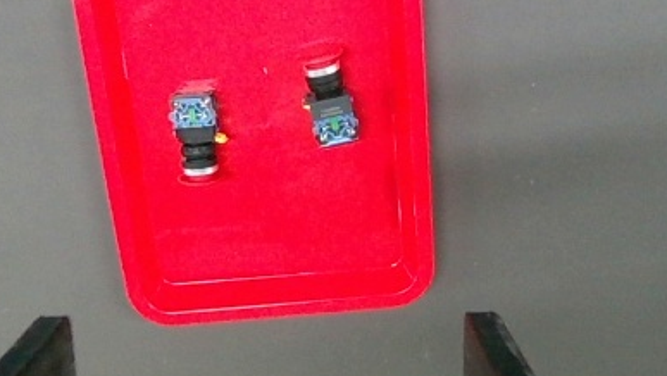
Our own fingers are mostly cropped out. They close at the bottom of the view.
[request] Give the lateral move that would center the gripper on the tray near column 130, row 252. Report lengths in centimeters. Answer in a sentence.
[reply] For the fingers to line up with the tray near column 130, row 252, the hand should shift 14.8 cm to the left.
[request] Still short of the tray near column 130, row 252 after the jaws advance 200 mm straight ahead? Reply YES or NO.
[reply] YES
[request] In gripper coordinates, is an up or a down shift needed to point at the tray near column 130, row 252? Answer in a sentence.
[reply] For pointing at the tray near column 130, row 252, the required vertical shift in gripper coordinates is down.
